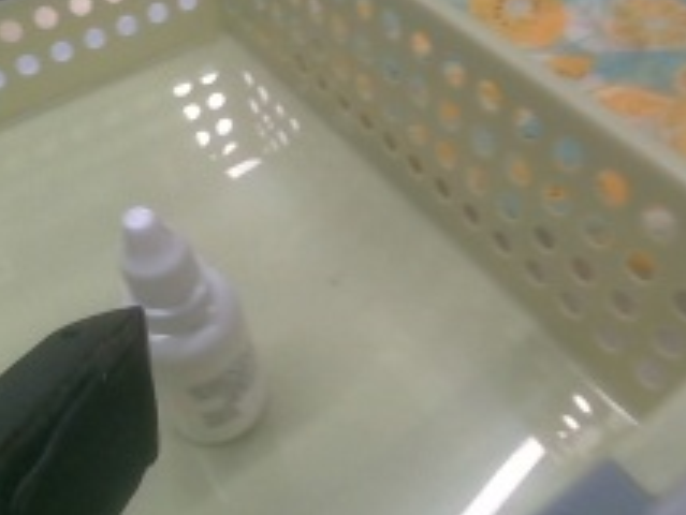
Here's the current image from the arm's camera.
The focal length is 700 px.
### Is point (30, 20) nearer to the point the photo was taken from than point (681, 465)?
no

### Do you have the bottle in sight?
yes

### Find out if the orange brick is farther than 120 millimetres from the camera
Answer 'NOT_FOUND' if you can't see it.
NOT_FOUND

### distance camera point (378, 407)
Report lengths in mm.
212

